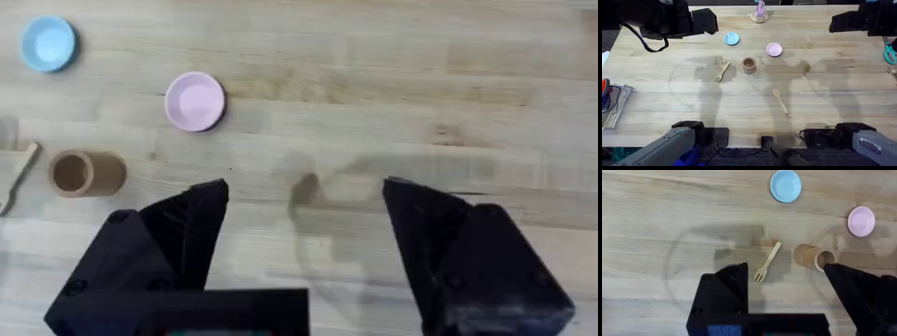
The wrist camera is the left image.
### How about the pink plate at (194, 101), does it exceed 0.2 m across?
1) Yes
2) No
2

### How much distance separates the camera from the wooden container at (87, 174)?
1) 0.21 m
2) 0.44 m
2

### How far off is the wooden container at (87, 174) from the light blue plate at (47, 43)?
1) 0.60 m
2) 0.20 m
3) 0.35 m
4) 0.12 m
2

